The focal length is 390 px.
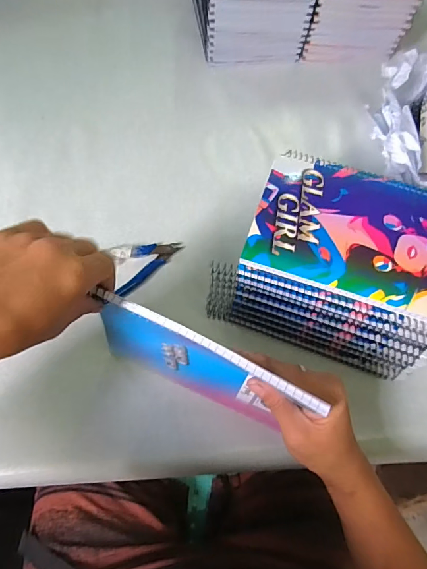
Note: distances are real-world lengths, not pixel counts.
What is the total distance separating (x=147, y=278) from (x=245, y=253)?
0.473ft

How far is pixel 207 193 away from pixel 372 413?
333mm

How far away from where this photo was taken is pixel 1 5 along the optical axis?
660 millimetres

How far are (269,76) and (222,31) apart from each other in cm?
10.3

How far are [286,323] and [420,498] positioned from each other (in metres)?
0.770

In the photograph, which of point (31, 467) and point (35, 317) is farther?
point (31, 467)

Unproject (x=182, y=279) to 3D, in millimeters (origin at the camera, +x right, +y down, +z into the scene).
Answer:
(-38, -6, 464)

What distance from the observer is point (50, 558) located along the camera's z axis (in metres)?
0.432

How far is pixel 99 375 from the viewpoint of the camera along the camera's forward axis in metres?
0.409

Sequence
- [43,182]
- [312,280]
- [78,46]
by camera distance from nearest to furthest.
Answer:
[312,280]
[43,182]
[78,46]

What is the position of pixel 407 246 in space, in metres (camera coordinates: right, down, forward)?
(0.187, -0.037, 0.379)

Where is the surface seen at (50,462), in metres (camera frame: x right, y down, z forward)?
(-0.159, 0.173, 0.373)

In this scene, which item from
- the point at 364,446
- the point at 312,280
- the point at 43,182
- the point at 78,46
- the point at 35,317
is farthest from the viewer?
the point at 78,46

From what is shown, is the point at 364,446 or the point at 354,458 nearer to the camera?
the point at 354,458

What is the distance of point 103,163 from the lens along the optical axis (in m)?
0.540

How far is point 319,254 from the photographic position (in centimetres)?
36.9

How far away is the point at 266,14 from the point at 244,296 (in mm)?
454

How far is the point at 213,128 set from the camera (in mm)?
578

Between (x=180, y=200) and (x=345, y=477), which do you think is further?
(x=180, y=200)

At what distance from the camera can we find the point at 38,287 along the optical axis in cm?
22.6

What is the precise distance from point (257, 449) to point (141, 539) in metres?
0.202

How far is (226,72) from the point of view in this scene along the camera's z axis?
25.01 inches

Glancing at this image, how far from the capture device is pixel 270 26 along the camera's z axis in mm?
594
